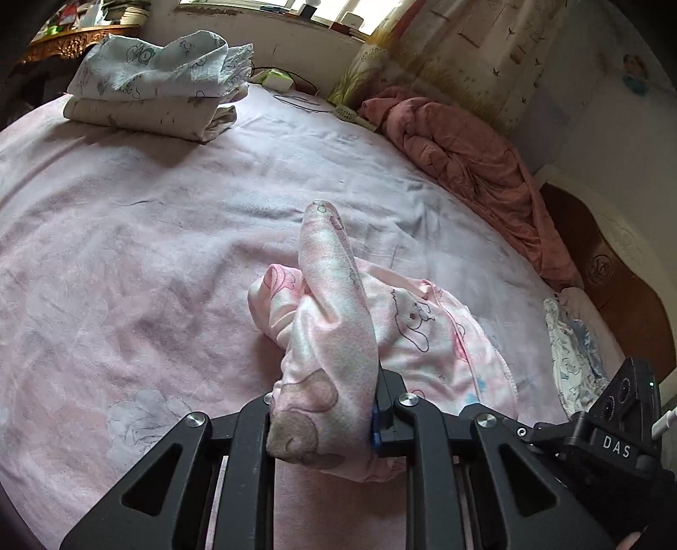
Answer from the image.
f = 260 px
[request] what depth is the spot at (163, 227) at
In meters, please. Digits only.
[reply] 0.166
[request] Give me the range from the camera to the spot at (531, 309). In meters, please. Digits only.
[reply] 0.442
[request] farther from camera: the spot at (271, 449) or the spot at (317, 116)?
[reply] spot at (317, 116)
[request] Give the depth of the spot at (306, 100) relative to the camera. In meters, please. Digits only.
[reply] 0.760
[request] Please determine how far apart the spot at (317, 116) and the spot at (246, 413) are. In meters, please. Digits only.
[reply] 0.771
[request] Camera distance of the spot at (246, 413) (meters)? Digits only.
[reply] 0.075
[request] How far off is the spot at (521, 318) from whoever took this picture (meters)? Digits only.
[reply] 0.380
